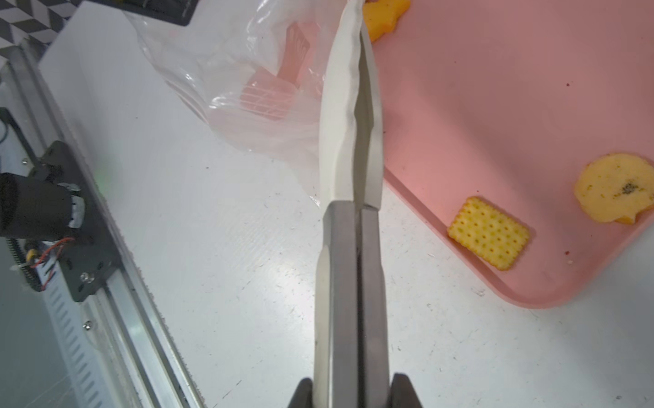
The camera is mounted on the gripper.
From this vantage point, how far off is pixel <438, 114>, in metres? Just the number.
0.247
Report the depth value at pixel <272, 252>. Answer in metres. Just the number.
0.274
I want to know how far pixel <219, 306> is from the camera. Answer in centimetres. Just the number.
28.1
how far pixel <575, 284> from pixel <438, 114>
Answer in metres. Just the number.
0.144
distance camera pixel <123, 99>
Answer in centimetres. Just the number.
38.1
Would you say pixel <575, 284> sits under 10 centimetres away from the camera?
No.
